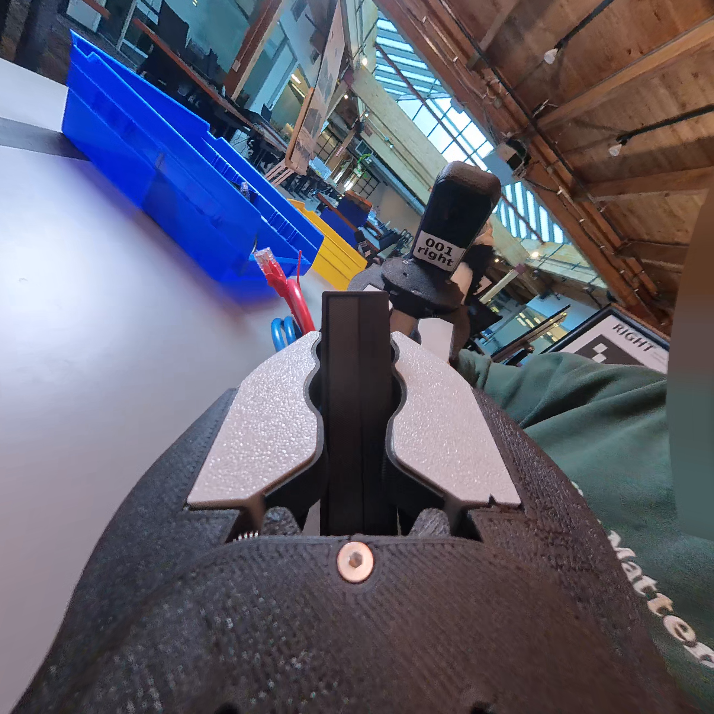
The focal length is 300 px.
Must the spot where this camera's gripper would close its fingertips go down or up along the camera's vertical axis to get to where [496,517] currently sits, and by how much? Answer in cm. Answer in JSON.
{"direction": "down", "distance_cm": 4.1}

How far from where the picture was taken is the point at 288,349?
112 mm

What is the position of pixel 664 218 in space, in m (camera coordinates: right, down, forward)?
(3.831, -1.731, 3.734)

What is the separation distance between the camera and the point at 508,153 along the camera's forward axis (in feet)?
12.97

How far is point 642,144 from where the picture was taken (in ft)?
10.68

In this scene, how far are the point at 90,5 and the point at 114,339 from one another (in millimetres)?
2216

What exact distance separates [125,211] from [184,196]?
0.07 metres

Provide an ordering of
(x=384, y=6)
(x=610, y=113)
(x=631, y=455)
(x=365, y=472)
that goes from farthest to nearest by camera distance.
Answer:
(x=384, y=6) → (x=610, y=113) → (x=631, y=455) → (x=365, y=472)

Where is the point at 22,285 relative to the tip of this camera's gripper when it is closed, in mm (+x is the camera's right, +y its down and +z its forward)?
(-218, -38, 51)

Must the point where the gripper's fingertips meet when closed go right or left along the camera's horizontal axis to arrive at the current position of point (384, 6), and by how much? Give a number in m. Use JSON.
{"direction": "right", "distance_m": 0.355}

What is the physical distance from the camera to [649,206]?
12.374 feet

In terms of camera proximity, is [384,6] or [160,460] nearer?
[160,460]

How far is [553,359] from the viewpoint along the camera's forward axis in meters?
0.42

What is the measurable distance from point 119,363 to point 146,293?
94 mm

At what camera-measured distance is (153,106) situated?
16.84 inches

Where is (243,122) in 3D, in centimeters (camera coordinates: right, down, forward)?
(-116.5, -240.1, 306.3)

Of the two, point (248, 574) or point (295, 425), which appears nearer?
point (248, 574)

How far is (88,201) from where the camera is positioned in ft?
1.01

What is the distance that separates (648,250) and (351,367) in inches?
236.33

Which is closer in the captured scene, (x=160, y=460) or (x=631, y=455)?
(x=160, y=460)

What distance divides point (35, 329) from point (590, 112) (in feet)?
16.86

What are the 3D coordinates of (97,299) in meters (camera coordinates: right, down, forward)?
(-0.197, -0.043, 0.228)

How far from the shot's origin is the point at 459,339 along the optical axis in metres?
0.22

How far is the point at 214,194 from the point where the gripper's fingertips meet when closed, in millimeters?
298

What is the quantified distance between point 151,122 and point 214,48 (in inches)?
233.62

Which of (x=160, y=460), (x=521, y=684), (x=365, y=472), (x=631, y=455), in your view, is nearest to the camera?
(x=521, y=684)

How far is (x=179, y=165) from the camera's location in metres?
0.33
